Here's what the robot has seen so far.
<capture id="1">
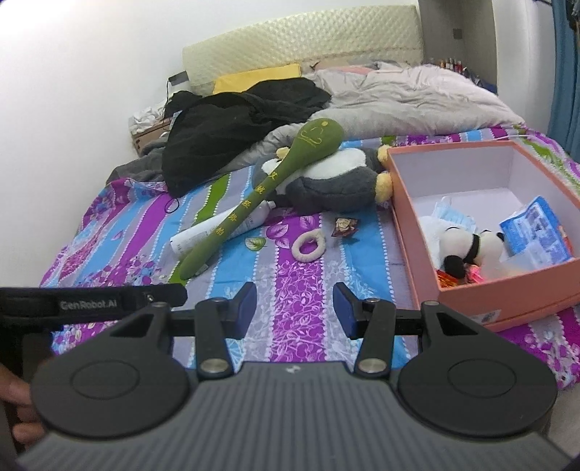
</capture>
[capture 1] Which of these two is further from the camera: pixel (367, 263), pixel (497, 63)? Pixel (497, 63).
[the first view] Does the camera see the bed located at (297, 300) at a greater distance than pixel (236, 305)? Yes.
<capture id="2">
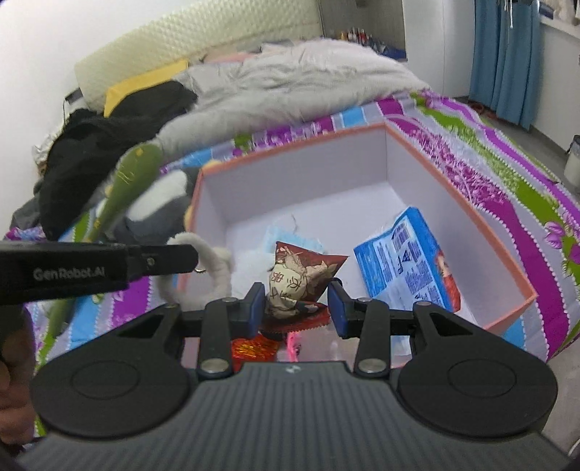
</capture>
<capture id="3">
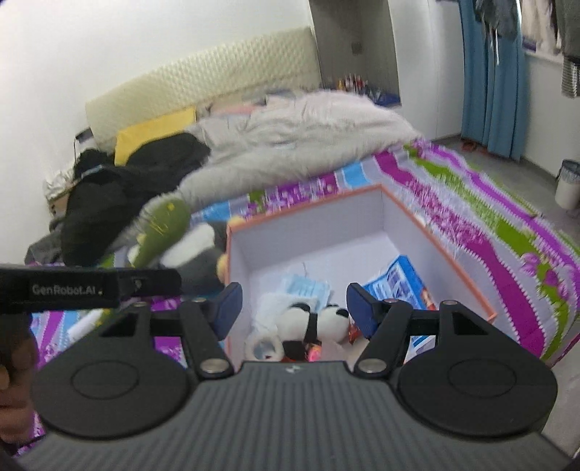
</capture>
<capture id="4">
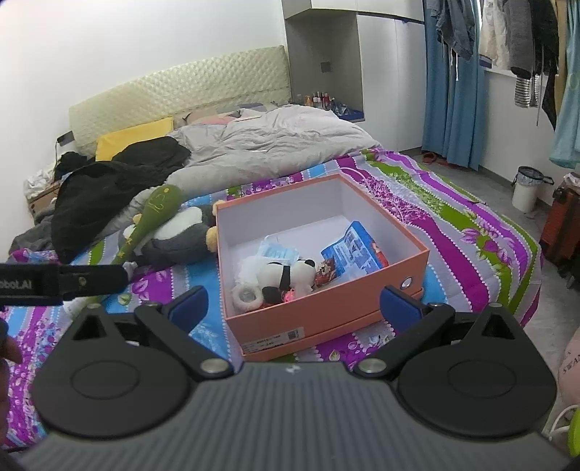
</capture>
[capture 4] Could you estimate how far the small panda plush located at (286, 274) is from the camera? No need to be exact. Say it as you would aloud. Four hundred sixty-four millimetres.
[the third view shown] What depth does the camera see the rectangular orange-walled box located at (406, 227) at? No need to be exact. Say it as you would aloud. Four hundred thirty-two millimetres.
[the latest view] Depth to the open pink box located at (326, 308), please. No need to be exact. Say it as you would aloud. Three hundred fifty-one millimetres.
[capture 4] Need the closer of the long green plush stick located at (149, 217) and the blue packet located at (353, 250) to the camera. The blue packet.
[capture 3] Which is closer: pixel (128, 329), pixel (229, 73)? Pixel (128, 329).
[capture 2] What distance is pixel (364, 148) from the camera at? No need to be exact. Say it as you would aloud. Four hundred thirteen millimetres.
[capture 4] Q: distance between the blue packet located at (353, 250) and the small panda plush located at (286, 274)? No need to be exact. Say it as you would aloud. One hundred twenty-nine millimetres.
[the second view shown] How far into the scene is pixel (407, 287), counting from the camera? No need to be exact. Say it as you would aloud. Two hundred sixty-two millimetres.
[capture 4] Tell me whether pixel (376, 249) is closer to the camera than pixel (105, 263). Yes.
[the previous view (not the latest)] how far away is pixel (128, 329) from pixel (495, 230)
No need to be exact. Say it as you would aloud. Six hundred thirty-four millimetres.
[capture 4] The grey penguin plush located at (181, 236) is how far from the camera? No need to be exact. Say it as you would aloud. Five hundred forty-nine millimetres.
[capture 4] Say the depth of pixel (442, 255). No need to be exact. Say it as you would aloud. Five hundred three millimetres.
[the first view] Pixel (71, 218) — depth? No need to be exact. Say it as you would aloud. One thousand one hundred seventy-six millimetres.
